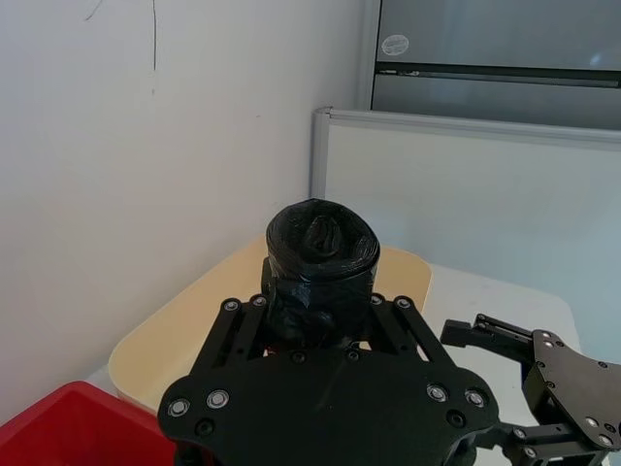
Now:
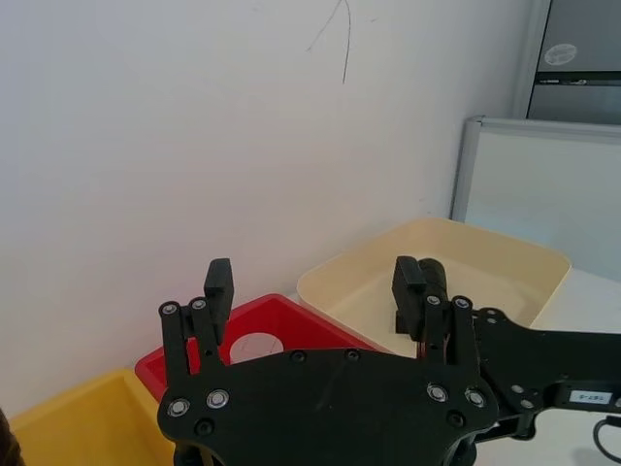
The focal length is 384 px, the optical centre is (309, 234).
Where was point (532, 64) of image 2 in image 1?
[371, 52]
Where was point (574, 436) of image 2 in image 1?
hidden
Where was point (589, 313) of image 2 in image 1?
[445, 303]
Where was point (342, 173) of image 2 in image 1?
[171, 182]
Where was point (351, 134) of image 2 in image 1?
[178, 132]
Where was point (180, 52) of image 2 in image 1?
out of view
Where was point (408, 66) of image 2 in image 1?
[243, 48]
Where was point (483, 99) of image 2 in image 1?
[329, 88]
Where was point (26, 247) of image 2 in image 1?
out of view
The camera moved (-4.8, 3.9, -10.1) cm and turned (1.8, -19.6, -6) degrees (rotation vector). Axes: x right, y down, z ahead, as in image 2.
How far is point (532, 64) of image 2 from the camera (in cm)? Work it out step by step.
Match in image 1: (371, 52)
Lens distortion: small
Corrected for the turn = (371, 52) rotated by (-1.8, 19.6, 6) degrees = (539, 59)
Shift in x = 539 - 532 = 7 px, too small to triangulate
Depth ~ 98.0 cm
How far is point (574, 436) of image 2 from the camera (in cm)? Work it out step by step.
Match in image 1: hidden, so can't triangulate
Depth ~ 42.8 cm
